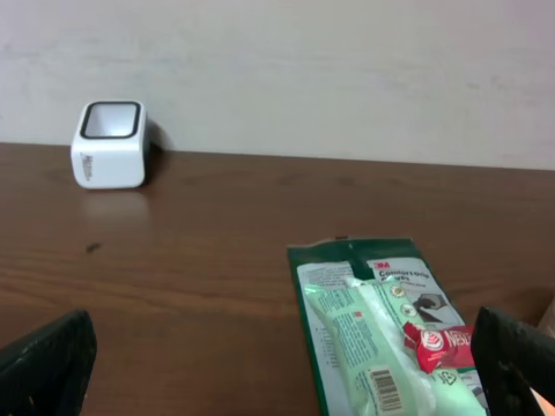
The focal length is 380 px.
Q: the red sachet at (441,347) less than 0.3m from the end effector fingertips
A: Yes
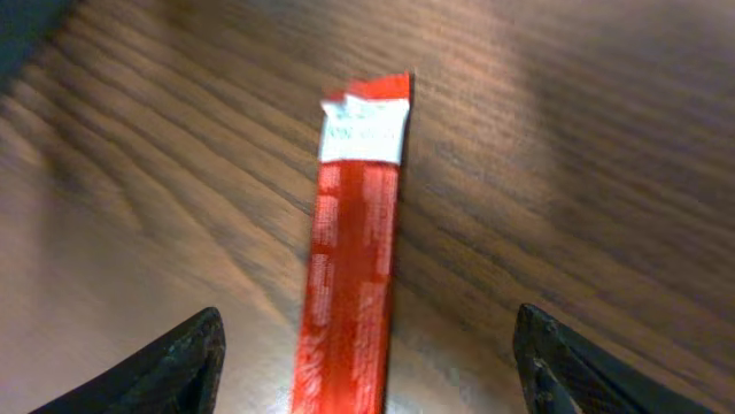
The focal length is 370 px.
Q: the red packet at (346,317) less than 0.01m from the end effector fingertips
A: No
